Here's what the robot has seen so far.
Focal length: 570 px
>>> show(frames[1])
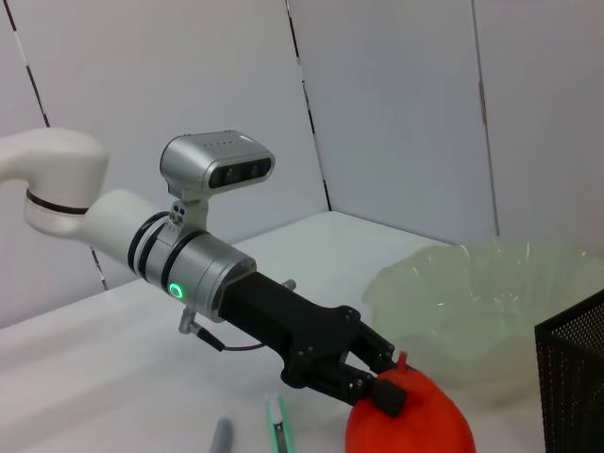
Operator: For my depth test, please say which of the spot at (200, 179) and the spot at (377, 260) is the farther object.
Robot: the spot at (377, 260)
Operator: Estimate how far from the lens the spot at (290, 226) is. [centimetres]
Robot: Roughly 100.9 cm from the viewpoint.
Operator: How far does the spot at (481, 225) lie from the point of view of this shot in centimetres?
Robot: I'd say 72.4 cm.
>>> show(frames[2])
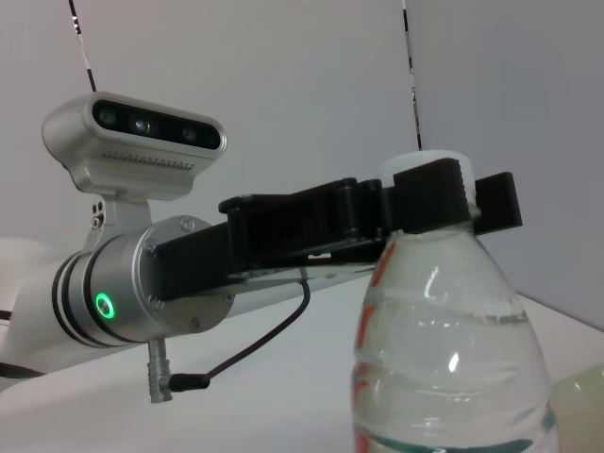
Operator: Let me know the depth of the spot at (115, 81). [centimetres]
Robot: About 67.5 cm from the camera.
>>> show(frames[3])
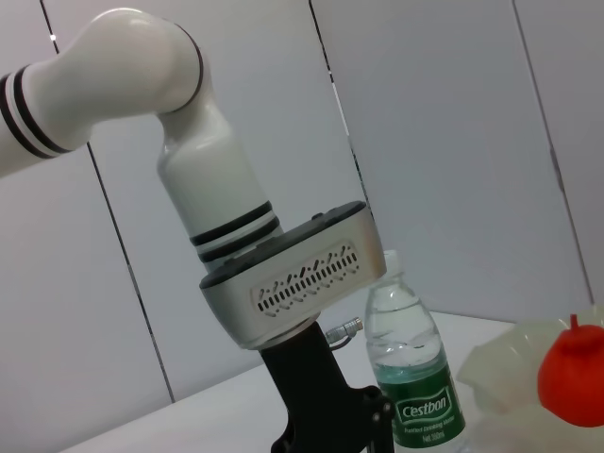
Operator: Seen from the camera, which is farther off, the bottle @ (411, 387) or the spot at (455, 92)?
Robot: The spot at (455, 92) is the farther one.
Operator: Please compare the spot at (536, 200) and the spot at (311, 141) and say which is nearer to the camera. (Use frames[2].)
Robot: The spot at (536, 200) is closer to the camera.
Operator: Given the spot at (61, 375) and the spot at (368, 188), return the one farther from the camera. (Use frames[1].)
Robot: Probably the spot at (368, 188).
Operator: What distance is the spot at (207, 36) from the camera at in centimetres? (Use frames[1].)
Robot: Its depth is about 89.1 cm.
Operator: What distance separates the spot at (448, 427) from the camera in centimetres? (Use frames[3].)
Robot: Estimated at 44.5 cm.
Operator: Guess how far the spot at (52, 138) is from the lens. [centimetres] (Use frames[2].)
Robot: The depth is 23.9 cm.
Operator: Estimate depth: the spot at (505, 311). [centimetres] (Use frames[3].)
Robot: It's 76.5 cm away.
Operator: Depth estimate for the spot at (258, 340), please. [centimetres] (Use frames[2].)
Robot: Somewhere near 69.7 cm.
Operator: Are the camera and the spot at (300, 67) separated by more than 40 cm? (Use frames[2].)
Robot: yep
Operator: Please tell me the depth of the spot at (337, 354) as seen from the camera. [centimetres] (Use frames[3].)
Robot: I'd estimate 83.8 cm.
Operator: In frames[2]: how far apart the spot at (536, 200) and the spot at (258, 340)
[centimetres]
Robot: Just about 35.9 cm.
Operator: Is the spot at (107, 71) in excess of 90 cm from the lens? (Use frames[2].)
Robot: nope
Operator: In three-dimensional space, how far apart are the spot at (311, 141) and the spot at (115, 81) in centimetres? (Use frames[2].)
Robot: That's roughly 25.4 cm.
